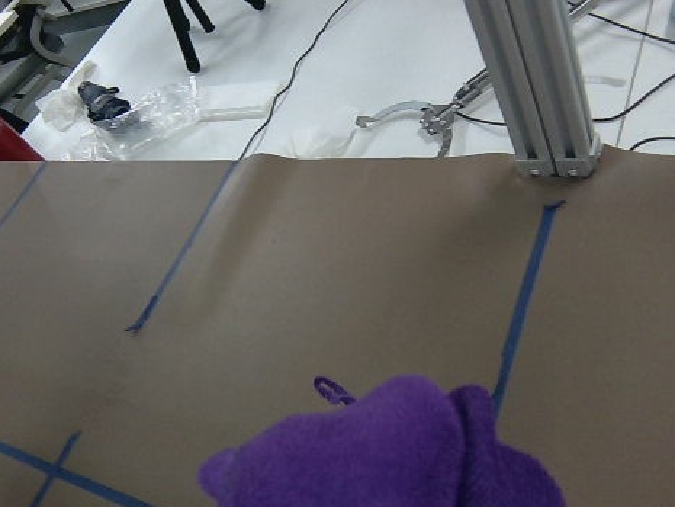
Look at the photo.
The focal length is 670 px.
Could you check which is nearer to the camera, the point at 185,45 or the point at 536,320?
point at 536,320
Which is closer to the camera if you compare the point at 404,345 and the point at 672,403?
point at 672,403
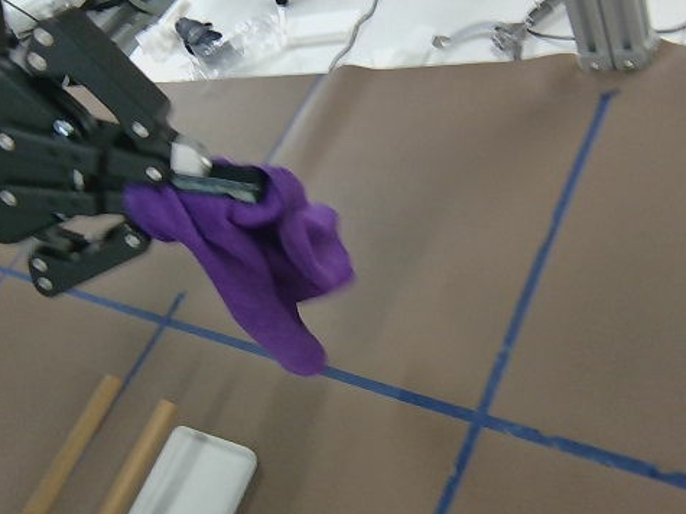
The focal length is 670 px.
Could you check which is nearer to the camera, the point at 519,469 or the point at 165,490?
point at 519,469
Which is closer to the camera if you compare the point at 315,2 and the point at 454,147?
point at 454,147
